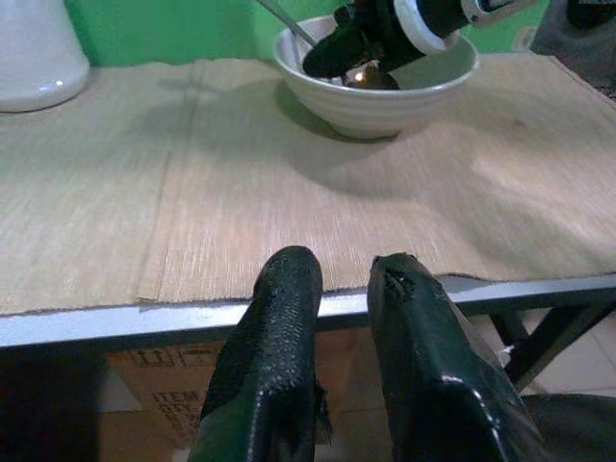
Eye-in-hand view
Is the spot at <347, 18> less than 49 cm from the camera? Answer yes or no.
yes
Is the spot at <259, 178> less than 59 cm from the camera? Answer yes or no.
yes
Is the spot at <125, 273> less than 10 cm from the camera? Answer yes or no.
no
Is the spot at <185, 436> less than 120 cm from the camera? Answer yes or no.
yes
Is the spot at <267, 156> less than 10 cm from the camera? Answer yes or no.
no
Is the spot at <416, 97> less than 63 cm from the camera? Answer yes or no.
yes
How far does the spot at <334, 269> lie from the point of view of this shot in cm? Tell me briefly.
Estimated at 22.8 cm.
